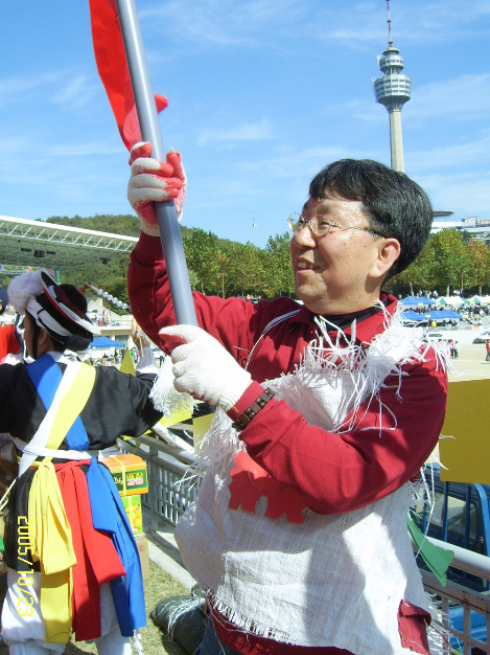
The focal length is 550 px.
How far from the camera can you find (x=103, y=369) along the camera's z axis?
9.53 ft

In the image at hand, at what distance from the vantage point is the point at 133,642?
10.9 feet

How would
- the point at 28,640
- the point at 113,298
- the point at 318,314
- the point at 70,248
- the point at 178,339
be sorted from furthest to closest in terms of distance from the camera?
the point at 70,248 > the point at 113,298 > the point at 28,640 > the point at 318,314 > the point at 178,339

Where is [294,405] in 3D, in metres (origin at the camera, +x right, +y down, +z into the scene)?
(0.12, 0.20, 1.39)

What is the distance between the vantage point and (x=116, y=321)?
35.4 meters

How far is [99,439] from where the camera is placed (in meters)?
2.76

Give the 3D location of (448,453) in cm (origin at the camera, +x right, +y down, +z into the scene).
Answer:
(78, 48, 213)

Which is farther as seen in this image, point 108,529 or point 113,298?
point 113,298

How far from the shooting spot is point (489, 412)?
6.92 ft

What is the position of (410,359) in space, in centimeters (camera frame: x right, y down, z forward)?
(39, 8, 131)

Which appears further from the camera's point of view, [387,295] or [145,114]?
[387,295]

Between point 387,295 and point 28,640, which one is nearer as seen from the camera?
point 387,295

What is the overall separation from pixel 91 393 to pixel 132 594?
975 millimetres

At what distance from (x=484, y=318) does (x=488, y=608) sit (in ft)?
167

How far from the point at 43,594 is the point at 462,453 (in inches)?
76.8

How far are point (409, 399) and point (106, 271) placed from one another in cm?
7237

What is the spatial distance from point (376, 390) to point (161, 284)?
737 mm

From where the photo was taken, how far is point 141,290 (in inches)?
65.0

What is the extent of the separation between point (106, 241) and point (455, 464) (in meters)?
40.2

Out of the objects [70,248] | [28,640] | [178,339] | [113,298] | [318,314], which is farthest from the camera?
[70,248]

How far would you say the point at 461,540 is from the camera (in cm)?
357

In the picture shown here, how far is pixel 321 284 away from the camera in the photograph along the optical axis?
1.48 m

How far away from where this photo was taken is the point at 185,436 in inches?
328
